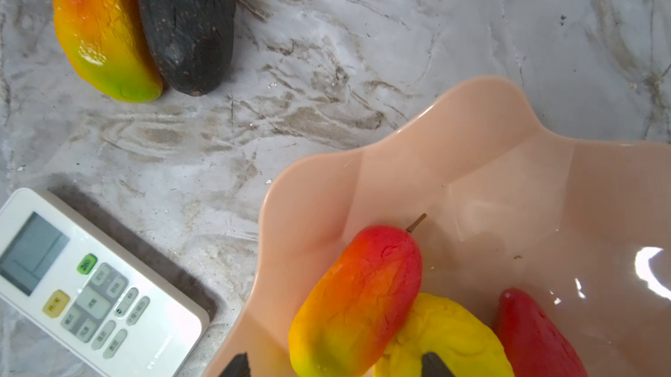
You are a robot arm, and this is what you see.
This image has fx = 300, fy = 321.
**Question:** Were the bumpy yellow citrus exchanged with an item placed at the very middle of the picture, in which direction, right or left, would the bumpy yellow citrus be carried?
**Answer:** Left

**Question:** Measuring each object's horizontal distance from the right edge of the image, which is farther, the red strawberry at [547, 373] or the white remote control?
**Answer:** The white remote control

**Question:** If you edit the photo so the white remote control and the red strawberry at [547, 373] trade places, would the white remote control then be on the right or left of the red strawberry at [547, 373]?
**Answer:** Right

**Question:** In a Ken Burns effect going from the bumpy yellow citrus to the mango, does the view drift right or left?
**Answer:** Left

